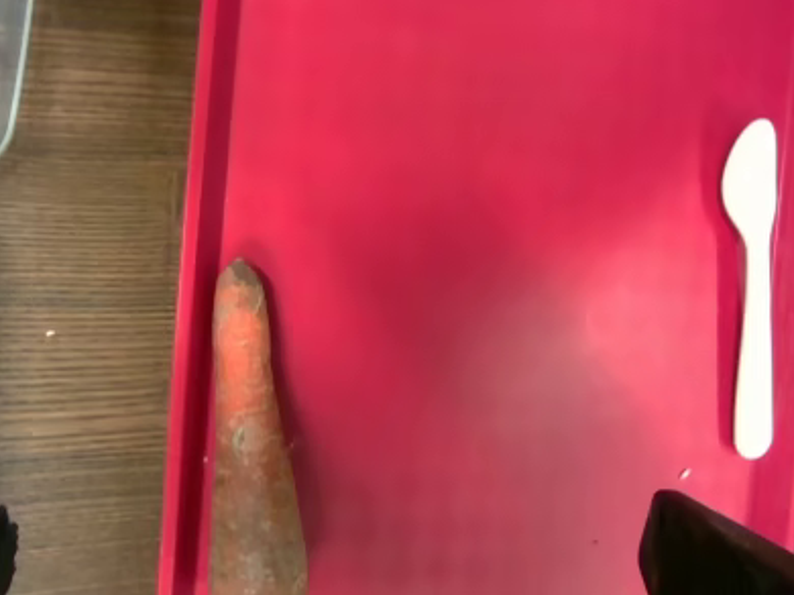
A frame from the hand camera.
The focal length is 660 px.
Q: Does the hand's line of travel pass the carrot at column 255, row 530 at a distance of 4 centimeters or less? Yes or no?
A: No
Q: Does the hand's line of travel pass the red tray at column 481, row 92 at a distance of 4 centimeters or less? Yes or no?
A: No
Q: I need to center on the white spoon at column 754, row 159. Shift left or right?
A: Right
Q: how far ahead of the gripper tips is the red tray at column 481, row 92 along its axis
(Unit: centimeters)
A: 20.6 centimeters
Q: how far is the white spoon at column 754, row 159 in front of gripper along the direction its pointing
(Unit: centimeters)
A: 22.7 centimeters
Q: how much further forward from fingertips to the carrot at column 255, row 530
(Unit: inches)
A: 3.5 inches
